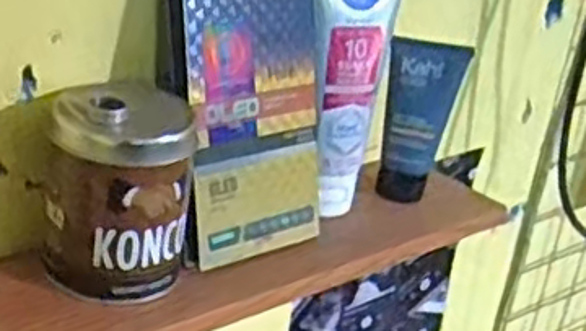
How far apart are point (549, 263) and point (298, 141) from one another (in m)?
0.516

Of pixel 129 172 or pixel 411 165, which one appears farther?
pixel 411 165

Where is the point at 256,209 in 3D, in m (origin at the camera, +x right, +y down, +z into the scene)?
(-0.021, 0.025, 0.556)

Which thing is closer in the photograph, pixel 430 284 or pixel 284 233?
pixel 284 233

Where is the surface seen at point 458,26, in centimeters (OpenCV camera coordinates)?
(12.1, -10.2, 74.0)

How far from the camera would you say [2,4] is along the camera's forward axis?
468 mm

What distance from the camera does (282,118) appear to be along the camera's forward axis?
564 millimetres

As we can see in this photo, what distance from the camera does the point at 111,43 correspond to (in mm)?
518

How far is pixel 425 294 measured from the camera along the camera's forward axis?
34.10 inches

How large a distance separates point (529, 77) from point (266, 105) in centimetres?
36.3

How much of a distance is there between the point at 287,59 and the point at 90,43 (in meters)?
0.116

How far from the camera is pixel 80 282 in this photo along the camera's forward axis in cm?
49.1

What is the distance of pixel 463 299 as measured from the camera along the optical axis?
0.944 m

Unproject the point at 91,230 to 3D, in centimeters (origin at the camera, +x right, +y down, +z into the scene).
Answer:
(-10.0, 3.3, 48.0)

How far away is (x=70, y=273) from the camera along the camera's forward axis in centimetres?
48.9

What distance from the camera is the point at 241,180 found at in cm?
54.9

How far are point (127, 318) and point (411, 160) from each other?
0.251m

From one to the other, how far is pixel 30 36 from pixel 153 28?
0.076 metres

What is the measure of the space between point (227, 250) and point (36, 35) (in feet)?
0.520

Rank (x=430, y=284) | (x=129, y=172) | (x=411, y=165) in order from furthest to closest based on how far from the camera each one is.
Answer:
(x=430, y=284), (x=411, y=165), (x=129, y=172)

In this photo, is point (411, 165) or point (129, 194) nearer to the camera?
point (129, 194)

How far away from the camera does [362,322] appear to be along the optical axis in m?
0.808

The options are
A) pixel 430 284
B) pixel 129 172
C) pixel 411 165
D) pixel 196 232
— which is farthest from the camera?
pixel 430 284
